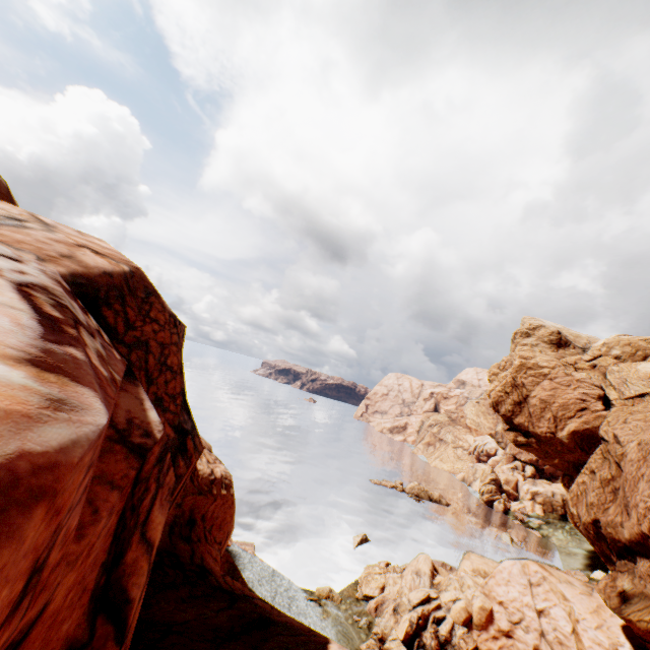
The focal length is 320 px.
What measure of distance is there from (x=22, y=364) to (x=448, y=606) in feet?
125

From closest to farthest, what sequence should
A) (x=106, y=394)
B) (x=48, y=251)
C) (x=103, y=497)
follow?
1. (x=106, y=394)
2. (x=103, y=497)
3. (x=48, y=251)

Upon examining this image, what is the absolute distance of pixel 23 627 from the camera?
2885 mm

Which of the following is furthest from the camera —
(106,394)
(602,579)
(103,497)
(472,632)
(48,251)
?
(472,632)

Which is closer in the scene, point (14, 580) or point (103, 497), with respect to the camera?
point (14, 580)

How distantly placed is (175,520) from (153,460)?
339 inches

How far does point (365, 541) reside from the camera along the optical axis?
45250mm

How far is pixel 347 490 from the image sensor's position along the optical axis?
6331 centimetres

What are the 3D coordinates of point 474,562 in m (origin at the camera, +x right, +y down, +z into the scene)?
(14.63, 23.17, 31.75)

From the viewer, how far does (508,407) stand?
185 feet

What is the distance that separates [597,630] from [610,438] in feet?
42.7

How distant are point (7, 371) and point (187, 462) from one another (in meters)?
6.10

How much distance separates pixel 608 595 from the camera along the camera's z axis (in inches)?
798

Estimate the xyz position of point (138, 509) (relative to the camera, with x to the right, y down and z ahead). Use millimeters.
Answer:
(-3107, 3073, 5418)

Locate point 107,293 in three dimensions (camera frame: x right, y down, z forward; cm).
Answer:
(-474, -70, 708)

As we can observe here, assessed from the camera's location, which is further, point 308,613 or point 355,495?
point 355,495

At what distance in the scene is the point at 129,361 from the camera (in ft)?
22.4

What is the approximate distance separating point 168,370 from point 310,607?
3318 cm

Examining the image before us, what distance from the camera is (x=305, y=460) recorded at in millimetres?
74062

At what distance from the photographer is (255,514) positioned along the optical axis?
44938 millimetres

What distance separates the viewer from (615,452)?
23.4m

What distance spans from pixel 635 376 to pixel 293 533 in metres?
53.9

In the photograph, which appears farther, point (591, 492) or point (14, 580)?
point (591, 492)
